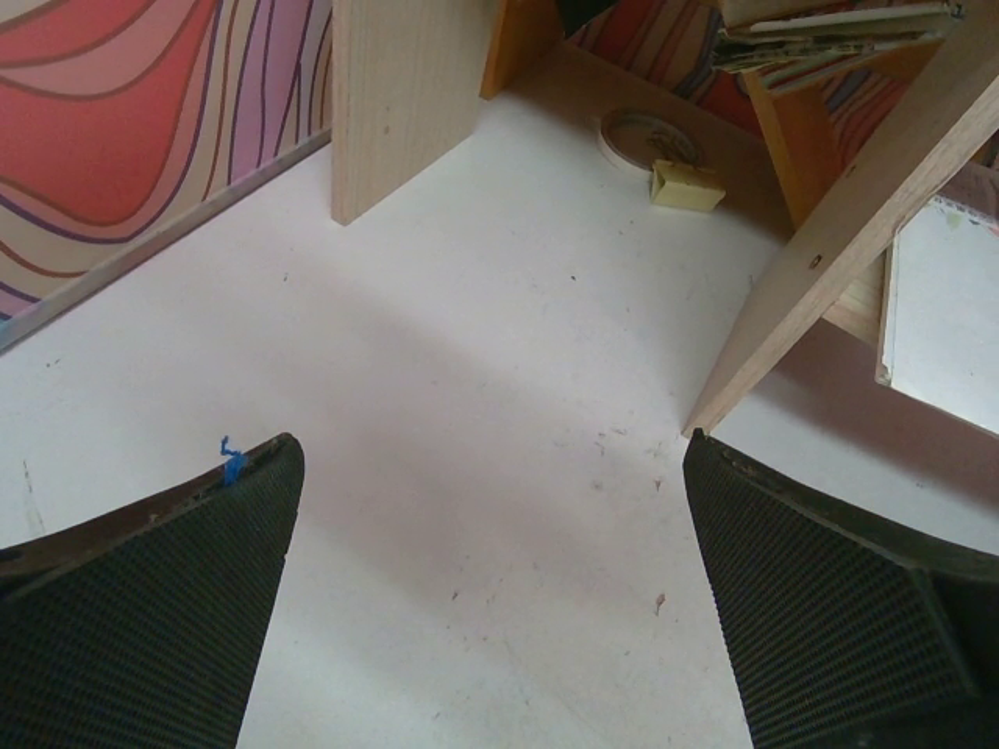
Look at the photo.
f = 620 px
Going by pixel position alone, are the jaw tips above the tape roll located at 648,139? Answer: no
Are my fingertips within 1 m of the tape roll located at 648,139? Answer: yes
